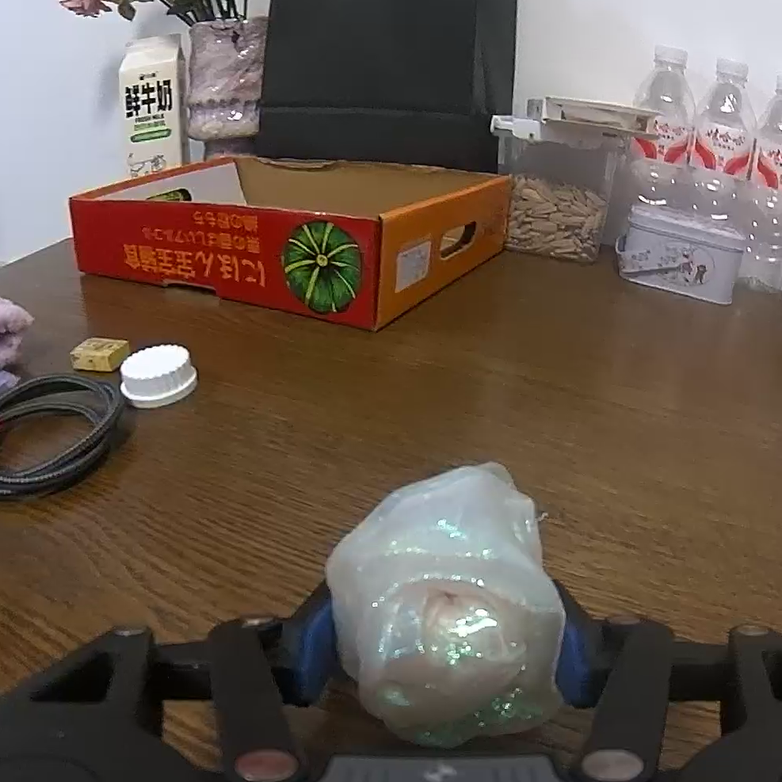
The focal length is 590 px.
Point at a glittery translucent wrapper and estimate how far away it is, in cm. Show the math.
Position in the image: (446, 600)
Endpoints: (339, 641), (552, 582)
Size in the image = sqrt((552 - 339)**2 + (641 - 582)**2) = 221 px
Real size ~ 4.4 cm
Distance from the camera = focal length * real size / size in the image = 590 * 4.4 / 221 = 11.7 cm
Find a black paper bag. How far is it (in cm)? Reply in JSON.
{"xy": [389, 59], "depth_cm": 46.3}
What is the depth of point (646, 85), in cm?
47.2
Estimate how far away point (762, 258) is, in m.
0.49
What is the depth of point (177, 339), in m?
0.33
